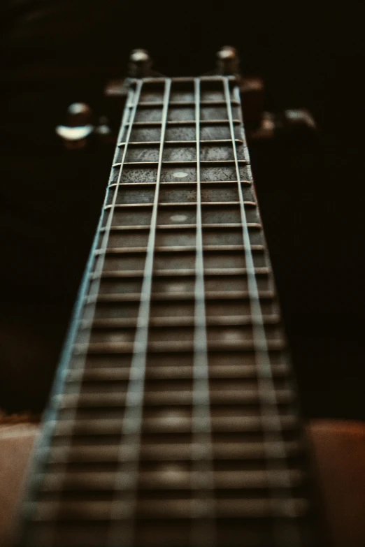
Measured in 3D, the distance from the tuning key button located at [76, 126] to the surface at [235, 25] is 2.7 inches.
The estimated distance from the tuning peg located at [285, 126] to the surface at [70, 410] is 5.3 inches.
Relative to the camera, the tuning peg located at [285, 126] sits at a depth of 10.6 inches.
